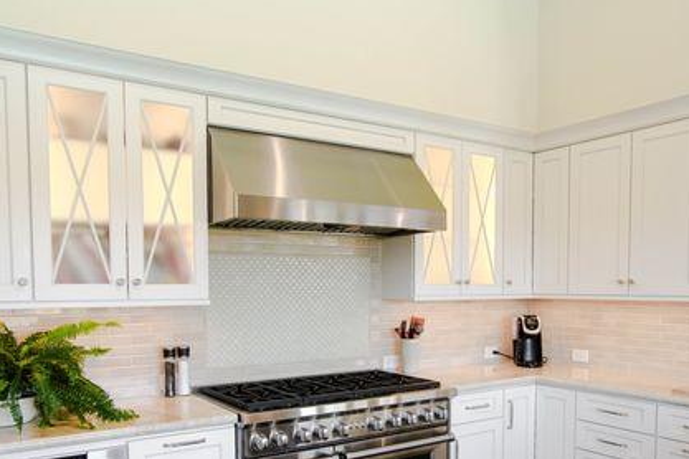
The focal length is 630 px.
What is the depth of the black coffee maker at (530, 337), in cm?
455.1
